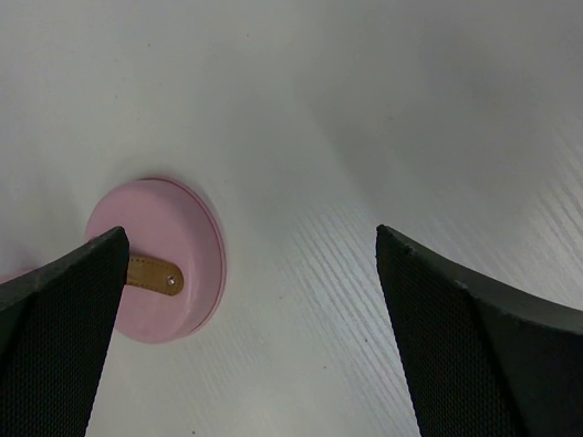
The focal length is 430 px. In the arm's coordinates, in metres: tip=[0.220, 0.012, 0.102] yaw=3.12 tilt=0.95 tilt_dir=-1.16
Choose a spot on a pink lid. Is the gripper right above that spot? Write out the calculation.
Pink lid: at (169, 242)
Where the gripper would land: (337, 209)
Offset right in the picture ≈ -0.096 m
Offset up in the picture ≈ -0.023 m
Picture right, in the arm's axes = (cos(yaw), sin(yaw)) = (cos(3.12), sin(3.12)) = (-1.000, 0.022)
Picture up, in the arm's axes = (-sin(yaw), cos(yaw)) = (-0.022, -1.000)
Move = offset right × picture right + offset up × picture up = -0.096 × (-1.000, 0.022) + (-0.023) × (-0.022, -1.000) = (0.097, 0.021) m
Goal = tip + move = (0.220, 0.012) + (0.097, 0.021) = (0.317, 0.033) m
Length of the move = √(0.097² + 0.021²) = 0.099 m
Lined up (within 0.02 m)? 0.099 ≥ 0.02, so no
